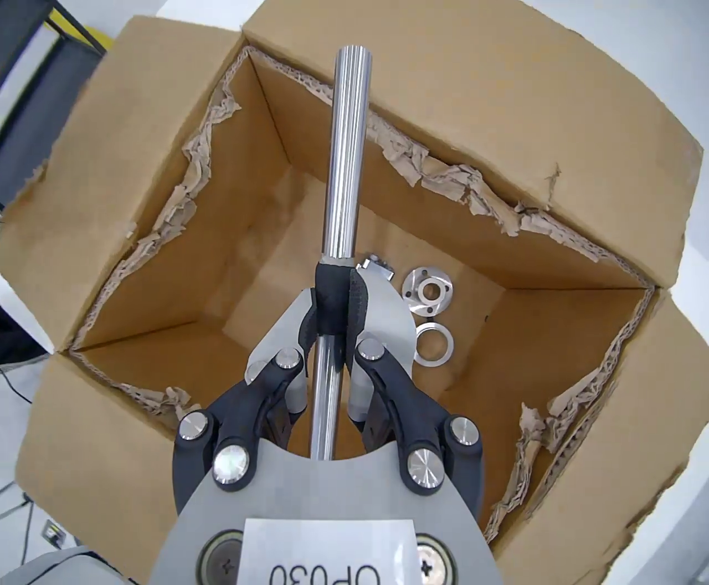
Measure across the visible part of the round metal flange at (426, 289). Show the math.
Actual size ≈ 5.8 cm
Edges: (415, 269), (440, 312)
Apparent size = √((440 − 415)² + (312 − 269)²) = 50 px
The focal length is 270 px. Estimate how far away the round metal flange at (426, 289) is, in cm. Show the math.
Depth = focal length × actual size / apparent size = 270 × 5.8 / 50 = 31.3 cm
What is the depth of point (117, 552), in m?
0.15
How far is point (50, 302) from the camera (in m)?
0.17
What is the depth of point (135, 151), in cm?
16.6
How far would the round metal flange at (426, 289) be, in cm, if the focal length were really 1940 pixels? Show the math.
Depth = focal length × actual size / apparent size = 1940 × 5.8 / 50 = 225.0 cm
